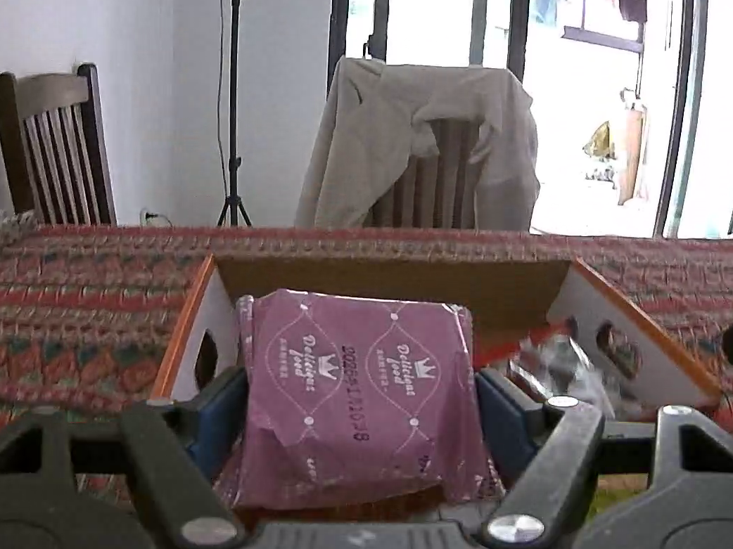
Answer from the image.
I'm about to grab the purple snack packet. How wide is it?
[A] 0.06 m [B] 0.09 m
A
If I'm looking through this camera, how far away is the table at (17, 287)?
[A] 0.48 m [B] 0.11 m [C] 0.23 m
A
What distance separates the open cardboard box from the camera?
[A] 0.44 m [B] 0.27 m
A
